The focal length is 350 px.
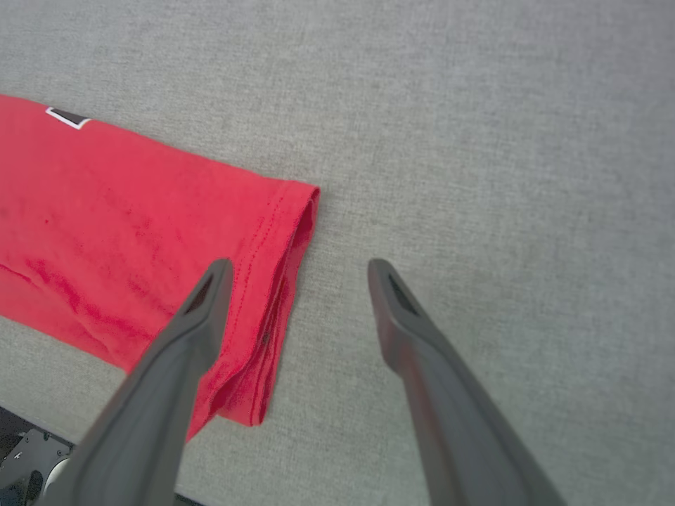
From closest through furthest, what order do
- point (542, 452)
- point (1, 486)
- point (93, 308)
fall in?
1. point (542, 452)
2. point (93, 308)
3. point (1, 486)

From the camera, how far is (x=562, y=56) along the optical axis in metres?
0.17

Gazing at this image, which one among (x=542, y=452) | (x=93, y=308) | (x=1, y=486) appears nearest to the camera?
(x=542, y=452)

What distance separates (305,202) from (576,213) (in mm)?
119

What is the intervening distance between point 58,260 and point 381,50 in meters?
0.22

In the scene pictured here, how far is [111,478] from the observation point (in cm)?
4.9

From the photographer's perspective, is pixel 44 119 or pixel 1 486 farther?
pixel 1 486

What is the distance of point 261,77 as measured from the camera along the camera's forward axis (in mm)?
183

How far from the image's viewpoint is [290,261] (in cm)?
16.5

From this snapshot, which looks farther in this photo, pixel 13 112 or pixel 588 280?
pixel 13 112

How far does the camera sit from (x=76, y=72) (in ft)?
0.66

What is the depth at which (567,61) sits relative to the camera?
17.1 cm

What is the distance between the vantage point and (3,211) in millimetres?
187

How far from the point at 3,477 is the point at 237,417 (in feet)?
1.77

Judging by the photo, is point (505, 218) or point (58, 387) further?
point (58, 387)

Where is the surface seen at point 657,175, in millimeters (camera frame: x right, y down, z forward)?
(139, -34, 160)

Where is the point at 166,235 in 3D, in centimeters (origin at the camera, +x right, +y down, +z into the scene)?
(-9.4, -1.0, 17.7)

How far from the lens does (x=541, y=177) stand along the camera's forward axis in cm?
16.3

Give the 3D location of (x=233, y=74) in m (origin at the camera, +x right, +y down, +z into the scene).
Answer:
(-0.059, -0.101, 0.186)

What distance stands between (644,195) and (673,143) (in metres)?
0.03

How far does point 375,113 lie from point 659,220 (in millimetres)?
132

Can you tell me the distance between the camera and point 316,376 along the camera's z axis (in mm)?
165

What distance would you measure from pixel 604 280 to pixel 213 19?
243mm
